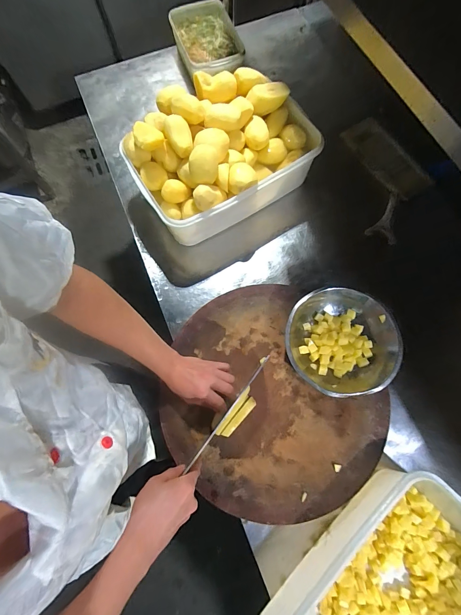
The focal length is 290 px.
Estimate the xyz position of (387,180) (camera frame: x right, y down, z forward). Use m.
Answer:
(0.424, -0.343, 0.790)

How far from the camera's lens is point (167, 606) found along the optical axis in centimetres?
123.5

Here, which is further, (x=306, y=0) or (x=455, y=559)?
(x=306, y=0)

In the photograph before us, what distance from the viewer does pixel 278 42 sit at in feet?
3.297

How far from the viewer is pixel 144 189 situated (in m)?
0.662

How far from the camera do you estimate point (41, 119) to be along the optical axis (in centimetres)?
184.9

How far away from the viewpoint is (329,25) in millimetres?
915

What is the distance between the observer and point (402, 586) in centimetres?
54.7

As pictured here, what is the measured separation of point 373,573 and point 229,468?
33.6cm

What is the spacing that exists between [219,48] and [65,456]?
1.112m

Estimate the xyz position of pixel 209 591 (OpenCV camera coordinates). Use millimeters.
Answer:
(-88, 1195, 1232)

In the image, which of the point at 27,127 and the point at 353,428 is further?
the point at 27,127

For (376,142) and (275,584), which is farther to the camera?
(376,142)

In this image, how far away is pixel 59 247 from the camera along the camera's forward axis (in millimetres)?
331

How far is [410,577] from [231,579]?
97.9cm

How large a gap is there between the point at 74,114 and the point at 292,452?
87.67 inches

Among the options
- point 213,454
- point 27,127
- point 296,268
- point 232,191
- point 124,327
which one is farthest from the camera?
point 27,127

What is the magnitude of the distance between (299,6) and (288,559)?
149.5cm

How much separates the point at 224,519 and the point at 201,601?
31.6cm

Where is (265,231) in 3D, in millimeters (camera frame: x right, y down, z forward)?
(94, -205, 796)

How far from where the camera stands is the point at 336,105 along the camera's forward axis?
96.5 centimetres

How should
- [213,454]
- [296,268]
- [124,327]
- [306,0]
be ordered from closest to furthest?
[124,327], [213,454], [296,268], [306,0]

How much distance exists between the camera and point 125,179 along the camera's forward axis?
806 millimetres
